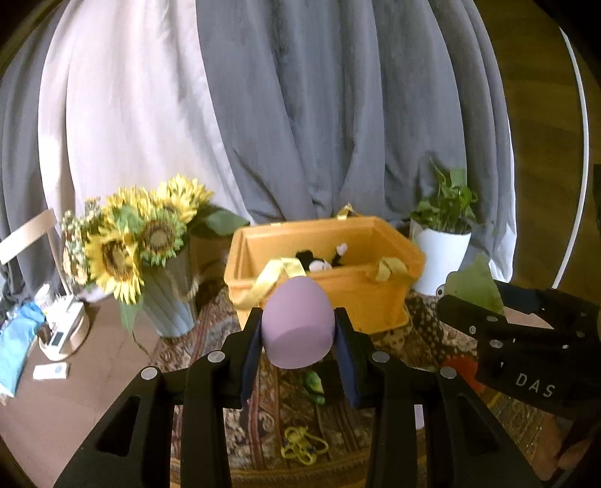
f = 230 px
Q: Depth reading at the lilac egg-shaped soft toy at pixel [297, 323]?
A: Its depth is about 9.9 centimetres.
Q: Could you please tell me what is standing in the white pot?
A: A green leafy plant
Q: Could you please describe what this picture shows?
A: A black gripper holds a lilac egg-shaped object in front of an orange crate on a patterned cloth, with sunflowers, a potted plant and grey and white curtains behind.
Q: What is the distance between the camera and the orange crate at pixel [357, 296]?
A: The depth is 32.2 centimetres.
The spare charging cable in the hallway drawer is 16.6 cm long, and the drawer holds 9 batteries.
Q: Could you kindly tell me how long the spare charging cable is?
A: 16.6 cm
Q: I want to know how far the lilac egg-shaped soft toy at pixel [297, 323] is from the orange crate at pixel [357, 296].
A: Roughly 24.1 centimetres.
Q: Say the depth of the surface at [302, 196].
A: Close to 46.0 centimetres.
